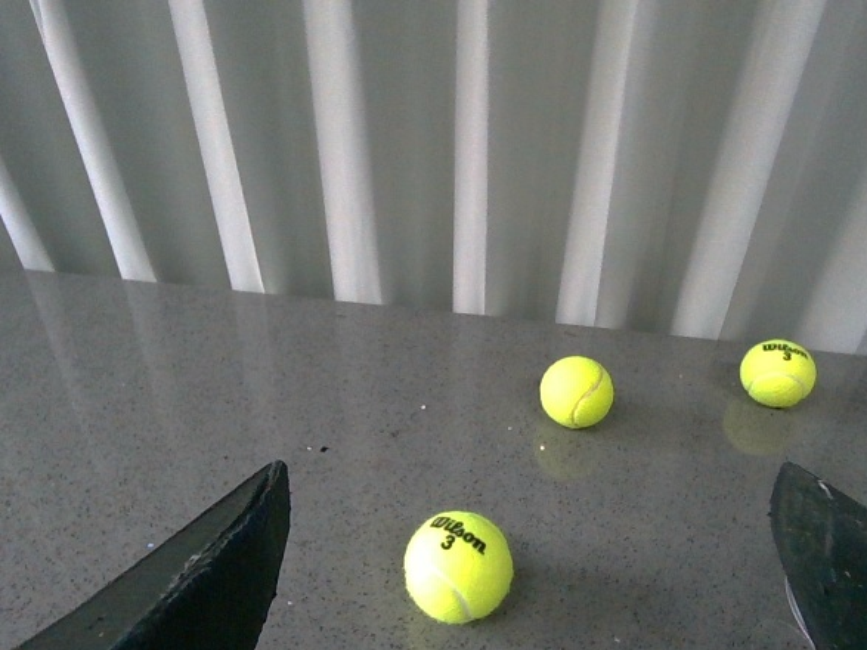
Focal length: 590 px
How far must the jaws travel forward to reach the level of the tennis ball at column 458, row 560 (millimeters)? Answer: 164
Vertically, in the tool's frame, how far is it from the tool tip's line to the tennis ball at column 458, row 560 (millimeters)? Answer: down: 203
Which way to the tennis ball at column 458, row 560 from the tool tip, left or right? Answer: left
